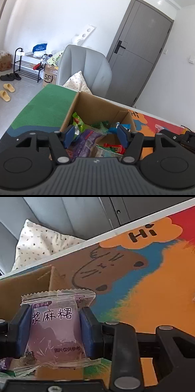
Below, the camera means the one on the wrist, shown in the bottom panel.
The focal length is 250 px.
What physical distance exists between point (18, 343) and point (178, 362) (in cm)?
6.1

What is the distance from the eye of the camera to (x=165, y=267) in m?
0.38

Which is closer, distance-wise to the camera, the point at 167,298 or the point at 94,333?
the point at 94,333

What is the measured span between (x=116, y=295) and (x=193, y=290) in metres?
0.12

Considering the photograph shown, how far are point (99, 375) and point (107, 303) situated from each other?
124mm

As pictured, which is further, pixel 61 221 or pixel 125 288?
pixel 61 221

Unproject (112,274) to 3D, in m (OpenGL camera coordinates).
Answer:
(0.025, 0.033, -0.415)

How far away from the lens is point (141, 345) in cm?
9.7

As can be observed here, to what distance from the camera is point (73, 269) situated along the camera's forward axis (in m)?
0.47

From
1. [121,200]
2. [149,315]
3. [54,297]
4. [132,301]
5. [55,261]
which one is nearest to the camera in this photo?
[54,297]

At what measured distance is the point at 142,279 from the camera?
1.242ft

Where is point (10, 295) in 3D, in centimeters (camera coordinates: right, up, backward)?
(-11.7, -0.4, -32.3)

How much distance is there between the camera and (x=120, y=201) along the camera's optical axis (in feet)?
6.22

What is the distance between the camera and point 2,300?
0.33 meters

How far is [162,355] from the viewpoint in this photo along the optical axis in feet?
0.28

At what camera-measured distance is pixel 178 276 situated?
355 mm

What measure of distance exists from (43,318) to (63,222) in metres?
0.85

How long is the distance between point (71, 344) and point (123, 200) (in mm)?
1936

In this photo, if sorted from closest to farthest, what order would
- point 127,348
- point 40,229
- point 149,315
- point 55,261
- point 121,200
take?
point 127,348
point 149,315
point 55,261
point 40,229
point 121,200

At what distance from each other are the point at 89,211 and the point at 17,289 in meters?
0.66

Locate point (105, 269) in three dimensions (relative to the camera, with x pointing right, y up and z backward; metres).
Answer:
(0.015, 0.044, -0.432)

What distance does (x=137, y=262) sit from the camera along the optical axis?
0.41 m

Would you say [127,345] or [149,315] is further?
[149,315]
